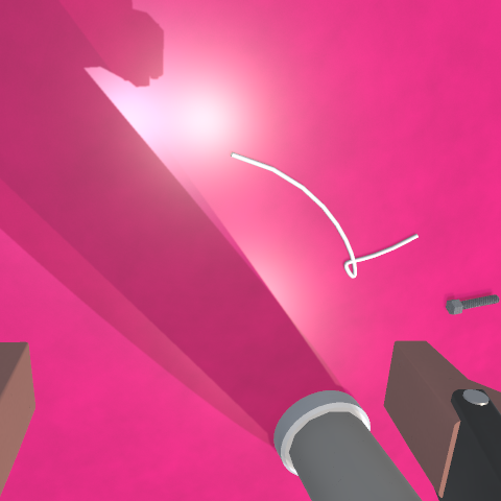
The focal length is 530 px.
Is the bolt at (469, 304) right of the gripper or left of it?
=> Right
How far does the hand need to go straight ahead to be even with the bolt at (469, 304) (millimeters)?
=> 303 millimeters
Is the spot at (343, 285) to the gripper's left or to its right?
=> Right
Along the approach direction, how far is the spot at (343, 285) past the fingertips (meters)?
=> 0.286 meters
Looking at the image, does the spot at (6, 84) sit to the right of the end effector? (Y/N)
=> N
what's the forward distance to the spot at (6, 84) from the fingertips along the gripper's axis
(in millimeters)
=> 224 millimeters
